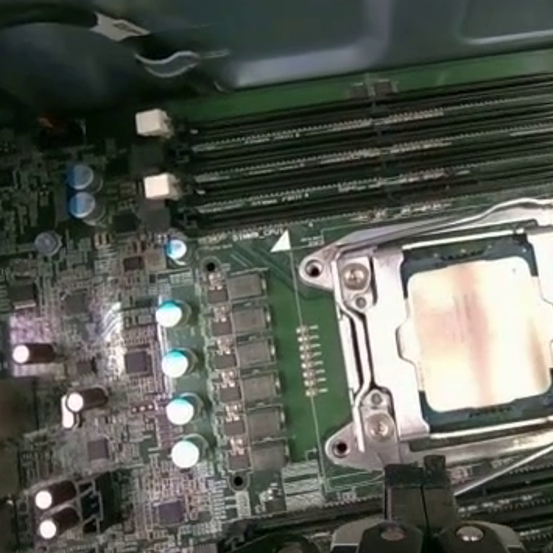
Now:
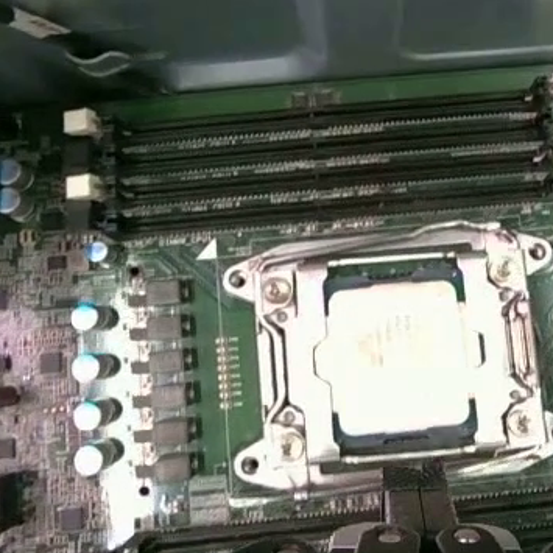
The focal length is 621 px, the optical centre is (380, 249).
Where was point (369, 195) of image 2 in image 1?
[435, 179]
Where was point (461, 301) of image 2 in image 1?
[535, 275]
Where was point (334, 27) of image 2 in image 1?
[399, 15]
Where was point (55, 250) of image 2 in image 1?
[130, 251]
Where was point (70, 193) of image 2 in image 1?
[149, 193]
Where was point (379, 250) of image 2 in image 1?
[450, 231]
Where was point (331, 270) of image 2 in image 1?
[406, 253]
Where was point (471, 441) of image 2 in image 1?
out of view
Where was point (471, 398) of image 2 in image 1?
[551, 368]
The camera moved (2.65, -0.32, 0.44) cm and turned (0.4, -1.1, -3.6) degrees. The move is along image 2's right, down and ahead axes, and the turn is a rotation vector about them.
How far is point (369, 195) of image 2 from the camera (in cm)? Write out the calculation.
Same point in image 1: (435, 179)
Lens distortion: small
Corrected for the turn = (435, 179) rotated by (-0.4, 1.1, 3.6) degrees = (451, 187)
Shift in x = 451 − 369 = 82 px
Pixels from centre = 451 − 380 = 71 px
Depth = (focal length × move right − pixels from centre × move ahead) ÷ shift = (621 × 2.65 − 71 × 0.44) ÷ 82 = (1645.65 − 31.24) ÷ 82 = 1614.41 ÷ 82 = 19.7 cm
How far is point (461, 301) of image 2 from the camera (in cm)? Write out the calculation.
Same point in image 1: (535, 275)
Lens distortion: small
Corrected for the turn = (535, 275) rotated by (-0.4, 1.1, 3.6) degrees = (546, 290)
Shift in x = 546 − 461 = 85 px
Pixels from centre = 546 − 380 = 166 px
Depth = (focal length × move right − pixels from centre × move ahead) ÷ shift = (621 × 2.65 − 166 × 0.44) ÷ 85 = (1645.65 − 73.04) ÷ 85 = 1572.61 ÷ 85 = 18.5 cm
